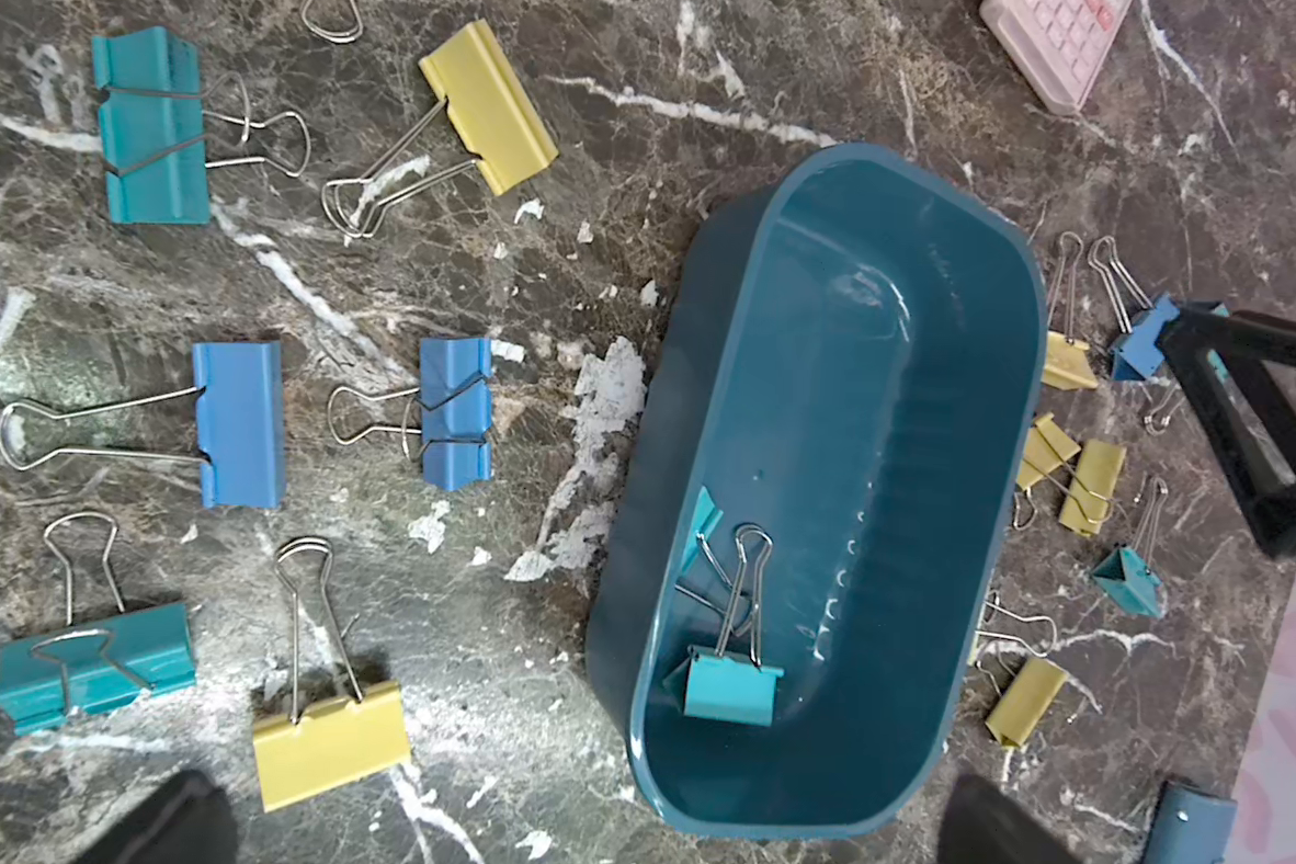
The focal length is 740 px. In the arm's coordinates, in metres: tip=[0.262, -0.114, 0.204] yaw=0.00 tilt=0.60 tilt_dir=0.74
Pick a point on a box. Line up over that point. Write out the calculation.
Box: pixel (859, 376)
Going straight down, the gripper lands at: (337, 506)
Gap right in the picture ≈ 0.244 m
Gap up in the picture ≈ 0.038 m
Picture right, in the arm's axes = (cos(yaw), sin(yaw)) = (cos(0.00), sin(0.00)) = (1.000, 0.000)
Picture up, in the arm's axes = (-sin(yaw), cos(yaw)) = (0.000, 1.000)
Move = gap right × picture right + gap up × picture up = 0.244 × (1.000, 0.000) + 0.038 × (0.000, 1.000) = (0.244, 0.038) m
Target = tip + move = (0.262, -0.114) + (0.244, 0.038) = (0.506, -0.076) m
Length of the move = √(0.244² + 0.038²) = 0.247 m
Already lined up (within 0.02 m)? 0.247 ≥ 0.02, so no
